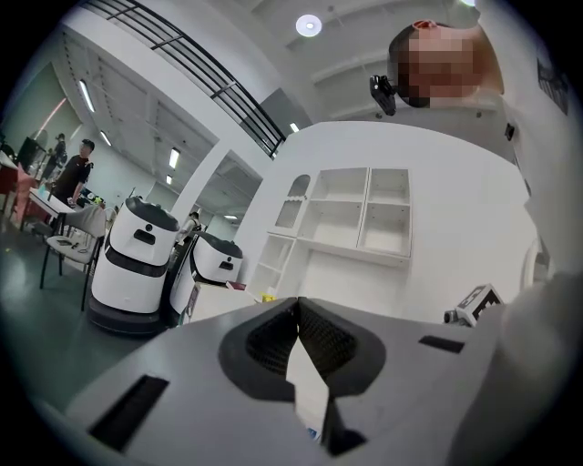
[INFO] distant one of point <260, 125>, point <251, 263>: point <260, 125>
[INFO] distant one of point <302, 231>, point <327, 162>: point <327, 162>
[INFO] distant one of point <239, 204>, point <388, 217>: point <239, 204>
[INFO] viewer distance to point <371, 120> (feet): 10.2
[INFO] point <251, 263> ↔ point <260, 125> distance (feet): 9.2
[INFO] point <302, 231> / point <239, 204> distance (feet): 13.1
